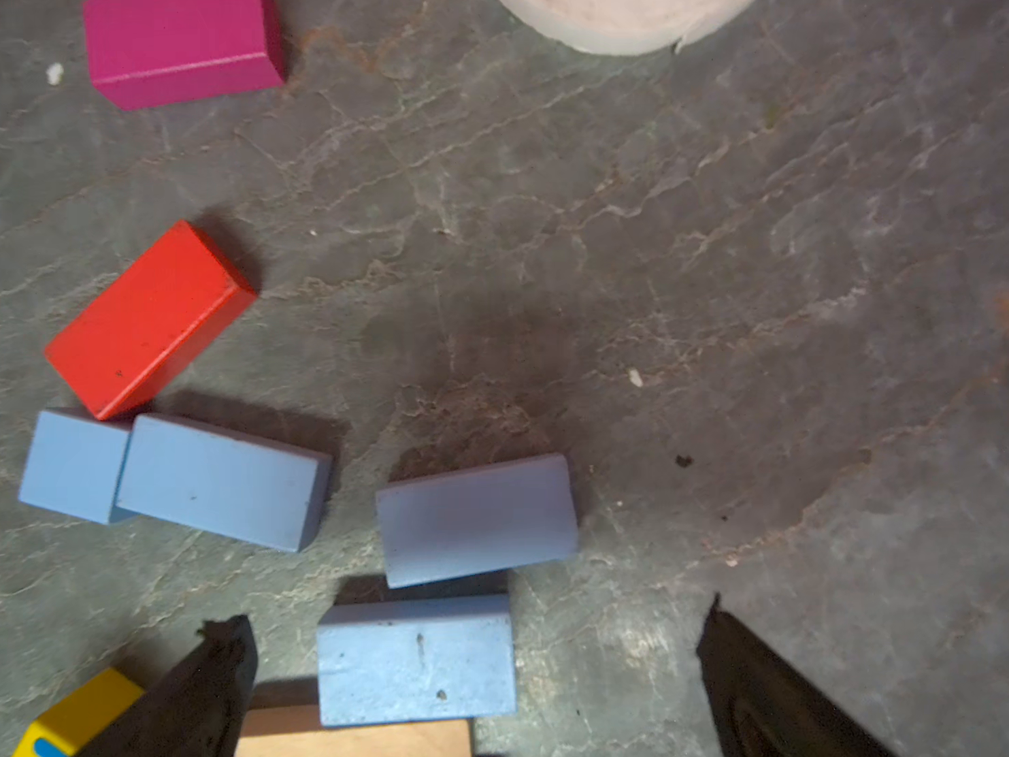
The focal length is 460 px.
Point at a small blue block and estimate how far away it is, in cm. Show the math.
Position in the image: (409, 659)
Endpoints: (318, 667), (513, 653)
Apparent size = √((513 - 318)² + (667 - 653)²) = 196 px
True size ≈ 5.9 cm
Depth = focal length · true size / apparent size = 460 · 5.9 / 196 = 13.8 cm
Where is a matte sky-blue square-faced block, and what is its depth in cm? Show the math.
Position in the image: (464, 523)
Endpoints: (381, 537), (572, 503)
Apparent size = √((572 - 381)² + (537 - 503)²) = 194 px
True size ≈ 6.0 cm
Depth = focal length · true size / apparent size = 460 · 6.0 / 194 = 14.2 cm
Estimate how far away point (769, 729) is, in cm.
7.5
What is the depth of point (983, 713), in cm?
14.8
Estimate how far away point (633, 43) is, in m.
0.158
